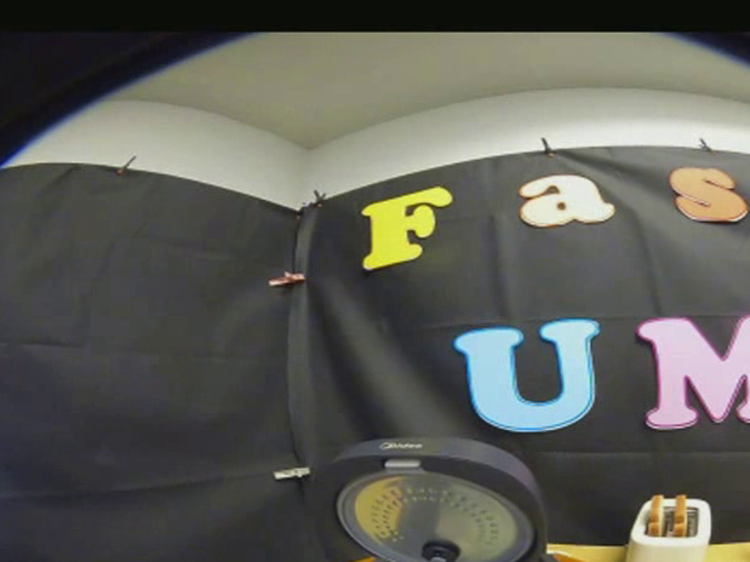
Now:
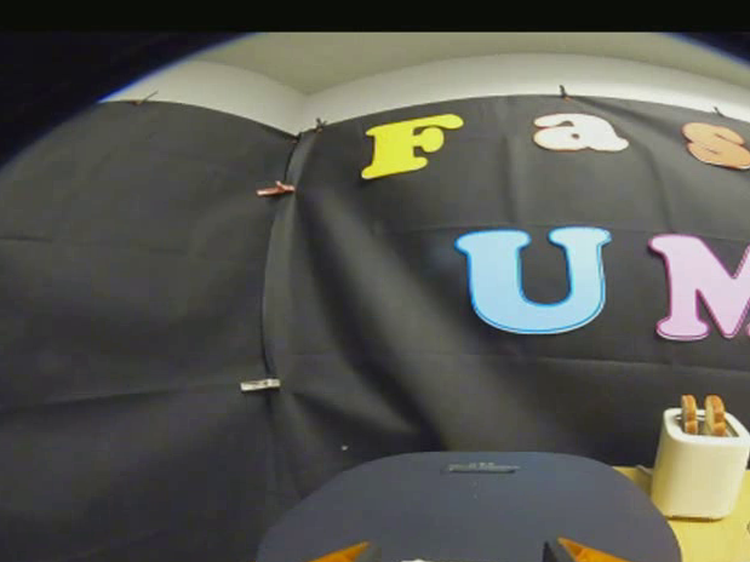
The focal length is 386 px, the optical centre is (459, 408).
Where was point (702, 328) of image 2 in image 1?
[691, 415]
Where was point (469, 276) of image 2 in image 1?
[469, 378]
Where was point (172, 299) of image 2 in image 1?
[205, 400]
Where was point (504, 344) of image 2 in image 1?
[505, 441]
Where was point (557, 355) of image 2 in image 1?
[554, 449]
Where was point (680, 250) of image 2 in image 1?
[668, 335]
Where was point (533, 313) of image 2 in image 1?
[529, 412]
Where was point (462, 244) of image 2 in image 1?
[460, 344]
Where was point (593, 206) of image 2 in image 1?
[581, 292]
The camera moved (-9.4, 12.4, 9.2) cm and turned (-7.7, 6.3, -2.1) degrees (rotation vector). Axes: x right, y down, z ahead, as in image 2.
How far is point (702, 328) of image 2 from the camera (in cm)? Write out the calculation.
In image 1: (691, 415)
Lens distortion: too large to triangulate
Depth ≈ 70.7 cm
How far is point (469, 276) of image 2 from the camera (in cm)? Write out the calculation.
In image 1: (469, 378)
Lens distortion: too large to triangulate
Depth ≈ 82.3 cm
